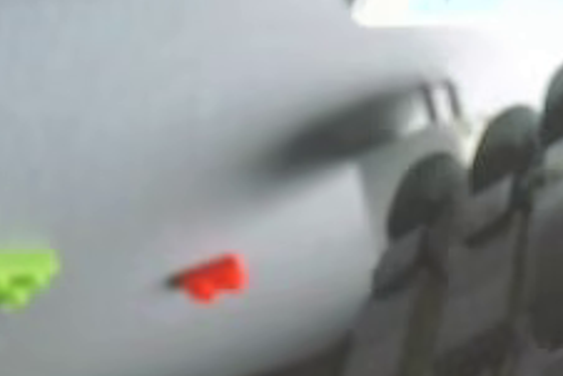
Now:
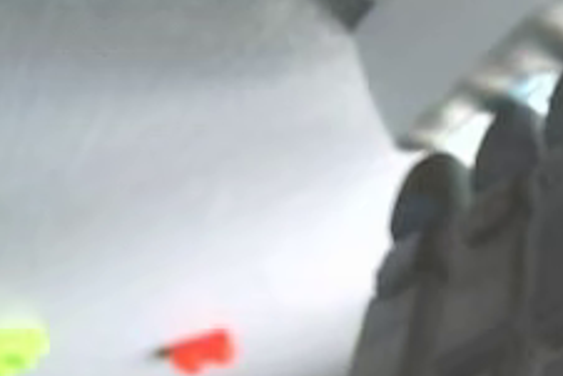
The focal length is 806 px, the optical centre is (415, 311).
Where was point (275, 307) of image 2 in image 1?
[279, 230]
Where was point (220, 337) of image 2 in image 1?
[230, 264]
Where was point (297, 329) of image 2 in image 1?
[306, 258]
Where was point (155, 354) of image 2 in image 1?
[167, 283]
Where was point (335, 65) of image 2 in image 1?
out of view
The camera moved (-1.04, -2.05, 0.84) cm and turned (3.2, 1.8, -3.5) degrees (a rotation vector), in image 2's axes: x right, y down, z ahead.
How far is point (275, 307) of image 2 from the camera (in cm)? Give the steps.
Same point in image 1: (279, 230)
Lens distortion: small
Without the rotation = (279, 230) rotated by (-3.2, -1.8, 3.5) degrees = (257, 266)
Shift in y = 266 - 307 = -41 px
Pixels from centre = 266 - 311 = -45 px
Depth = (focal length * move down - pixels from centre * move ahead) / shift = (806 * (-2.05) - (-45) * 0.84) / (-41) = (-1652.3 - (-37.8)) / (-41) = -1614.5 / (-41) = 39.4 cm
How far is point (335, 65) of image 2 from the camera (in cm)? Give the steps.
Same point in image 1: out of view, so can't triangulate
Estimated depth ~ 18.4 cm
